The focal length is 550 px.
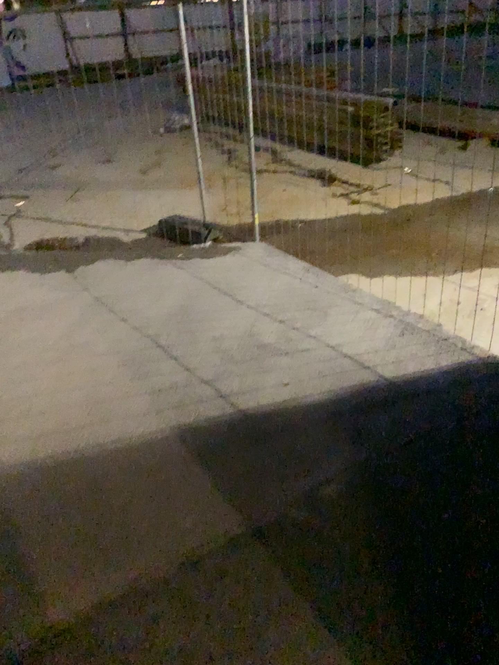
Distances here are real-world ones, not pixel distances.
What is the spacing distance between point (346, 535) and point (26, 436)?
4.65 ft

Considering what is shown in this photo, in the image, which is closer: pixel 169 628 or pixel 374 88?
pixel 169 628

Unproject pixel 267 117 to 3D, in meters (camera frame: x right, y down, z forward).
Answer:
(0.13, -1.41, 3.73)

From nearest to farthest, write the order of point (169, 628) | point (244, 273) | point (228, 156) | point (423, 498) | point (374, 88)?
point (169, 628)
point (423, 498)
point (374, 88)
point (244, 273)
point (228, 156)

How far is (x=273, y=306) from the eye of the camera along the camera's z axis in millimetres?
3236

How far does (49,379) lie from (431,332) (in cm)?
192

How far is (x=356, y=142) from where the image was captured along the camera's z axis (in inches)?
125

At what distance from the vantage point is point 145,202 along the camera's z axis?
4398 mm

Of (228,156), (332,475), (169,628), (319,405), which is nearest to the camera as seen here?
(169,628)

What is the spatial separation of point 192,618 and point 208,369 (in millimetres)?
1326

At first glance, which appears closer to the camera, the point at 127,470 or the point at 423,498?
the point at 423,498

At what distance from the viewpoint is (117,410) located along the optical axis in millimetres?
2447

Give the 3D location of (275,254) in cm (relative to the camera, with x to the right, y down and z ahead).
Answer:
(20, -52, 405)

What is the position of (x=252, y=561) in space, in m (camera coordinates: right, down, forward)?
(0.01, 0.70, 1.64)

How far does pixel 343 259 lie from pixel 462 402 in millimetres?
1612

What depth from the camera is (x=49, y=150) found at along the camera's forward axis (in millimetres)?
4305

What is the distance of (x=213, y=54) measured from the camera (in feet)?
13.4

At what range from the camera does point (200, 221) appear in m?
4.43

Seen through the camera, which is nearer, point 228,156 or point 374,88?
point 374,88

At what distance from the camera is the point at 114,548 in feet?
5.69

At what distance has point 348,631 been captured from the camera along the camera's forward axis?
1.41 metres

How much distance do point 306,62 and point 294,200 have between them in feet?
3.01

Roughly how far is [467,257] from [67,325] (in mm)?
2932
